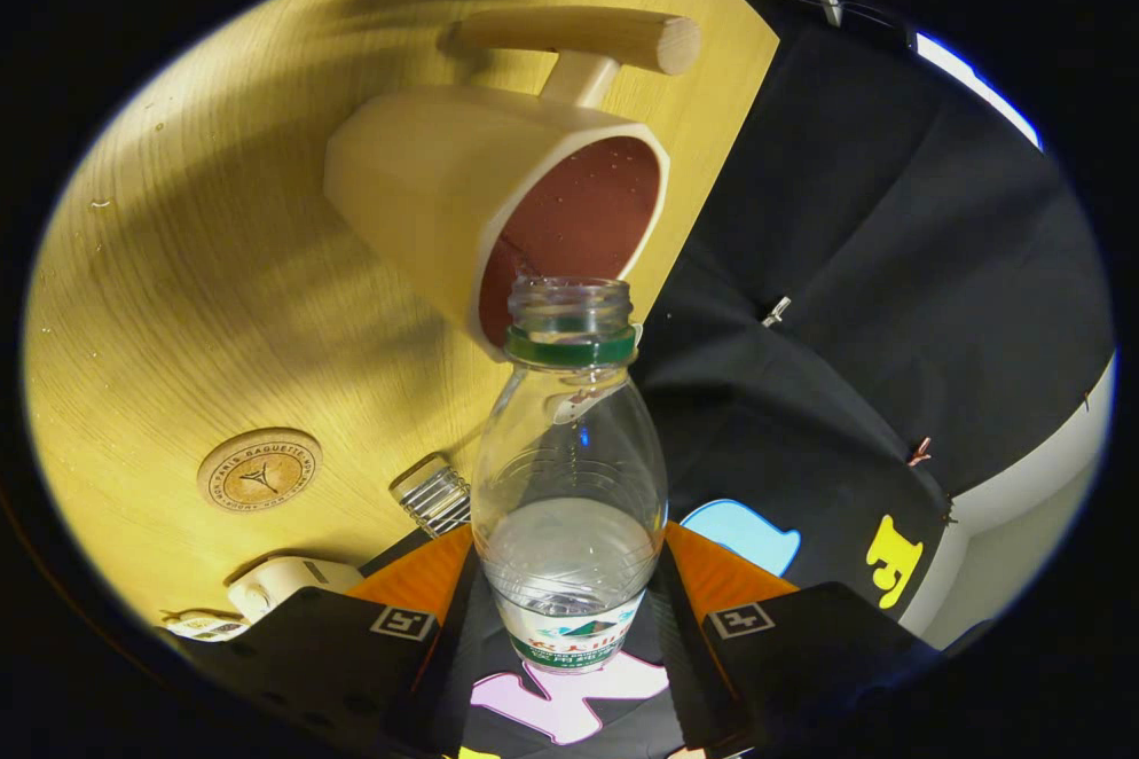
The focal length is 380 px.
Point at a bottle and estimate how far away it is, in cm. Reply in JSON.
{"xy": [570, 510], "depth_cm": 9.1}
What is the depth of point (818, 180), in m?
0.661
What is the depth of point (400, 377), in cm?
25.0
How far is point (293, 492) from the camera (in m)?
0.203
